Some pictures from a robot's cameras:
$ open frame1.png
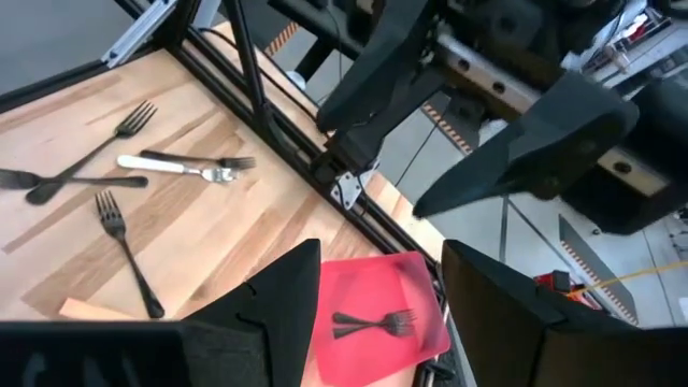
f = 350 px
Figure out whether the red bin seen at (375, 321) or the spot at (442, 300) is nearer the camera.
The red bin seen at (375, 321).
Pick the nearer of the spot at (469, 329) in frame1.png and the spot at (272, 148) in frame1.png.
The spot at (469, 329) in frame1.png.
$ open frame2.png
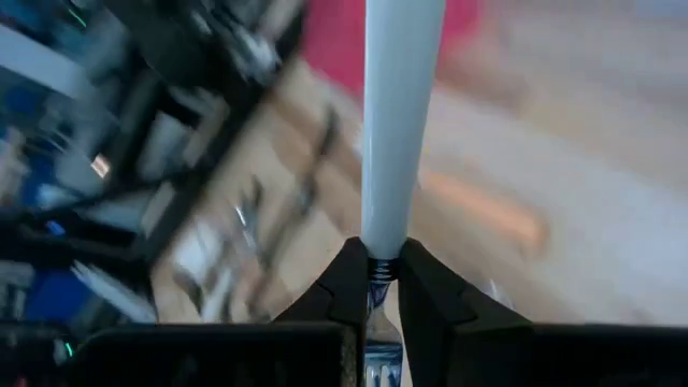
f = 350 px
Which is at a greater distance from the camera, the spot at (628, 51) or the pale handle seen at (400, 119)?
The spot at (628, 51).
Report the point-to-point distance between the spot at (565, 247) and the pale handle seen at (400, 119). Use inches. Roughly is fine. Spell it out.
Eight inches.
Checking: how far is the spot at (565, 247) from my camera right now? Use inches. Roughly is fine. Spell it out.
Nine inches.
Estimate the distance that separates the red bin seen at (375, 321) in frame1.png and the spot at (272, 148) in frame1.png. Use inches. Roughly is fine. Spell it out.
Fifteen inches.
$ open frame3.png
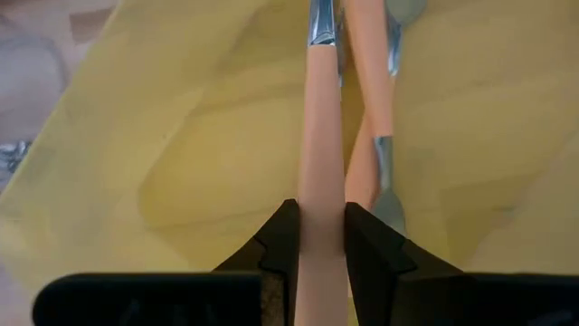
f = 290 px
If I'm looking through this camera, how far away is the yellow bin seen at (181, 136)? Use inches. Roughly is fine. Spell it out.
Seven inches.
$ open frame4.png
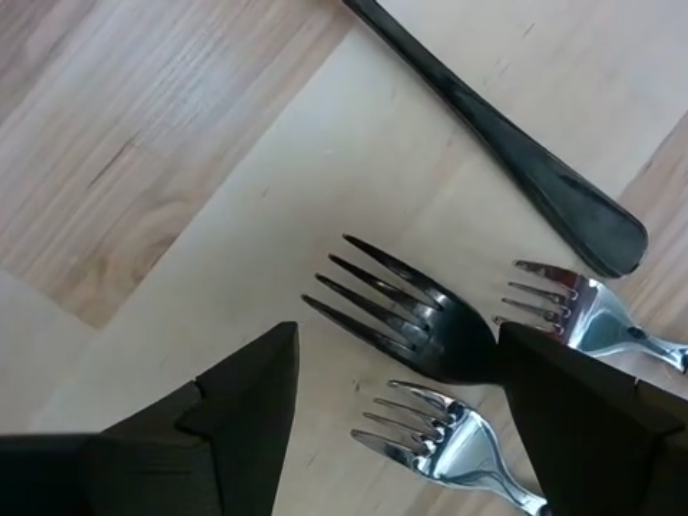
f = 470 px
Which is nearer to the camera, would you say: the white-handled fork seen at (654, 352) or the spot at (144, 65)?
The spot at (144, 65).
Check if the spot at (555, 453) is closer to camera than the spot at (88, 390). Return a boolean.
True
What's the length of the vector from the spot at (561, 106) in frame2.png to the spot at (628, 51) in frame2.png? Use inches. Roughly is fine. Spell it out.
Two inches.
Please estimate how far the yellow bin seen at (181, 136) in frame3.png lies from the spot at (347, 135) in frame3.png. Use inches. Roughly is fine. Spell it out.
Four inches.
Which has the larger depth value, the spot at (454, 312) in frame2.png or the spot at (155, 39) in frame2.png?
The spot at (155, 39) in frame2.png.
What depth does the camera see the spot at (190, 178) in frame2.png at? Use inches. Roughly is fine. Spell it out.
Twenty-three inches.
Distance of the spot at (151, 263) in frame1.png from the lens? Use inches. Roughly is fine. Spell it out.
Eighteen inches.
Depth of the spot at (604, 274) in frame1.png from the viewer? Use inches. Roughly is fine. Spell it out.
One hundred forty-seven inches.
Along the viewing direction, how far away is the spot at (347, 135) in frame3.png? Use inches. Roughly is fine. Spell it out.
Five inches.
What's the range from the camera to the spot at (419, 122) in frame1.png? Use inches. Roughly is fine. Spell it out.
One hundred twelve inches.
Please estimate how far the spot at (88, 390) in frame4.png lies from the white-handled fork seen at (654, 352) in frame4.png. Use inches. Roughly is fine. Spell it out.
Six inches.
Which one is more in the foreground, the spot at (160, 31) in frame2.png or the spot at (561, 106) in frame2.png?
The spot at (561, 106) in frame2.png.
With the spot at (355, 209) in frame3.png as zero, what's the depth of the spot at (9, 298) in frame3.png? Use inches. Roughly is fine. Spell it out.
Four inches.
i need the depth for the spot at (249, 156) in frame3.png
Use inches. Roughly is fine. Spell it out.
Six inches.
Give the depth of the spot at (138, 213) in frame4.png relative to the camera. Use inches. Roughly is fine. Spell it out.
Four inches.
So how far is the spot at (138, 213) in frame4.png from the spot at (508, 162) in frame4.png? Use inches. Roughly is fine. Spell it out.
Four inches.
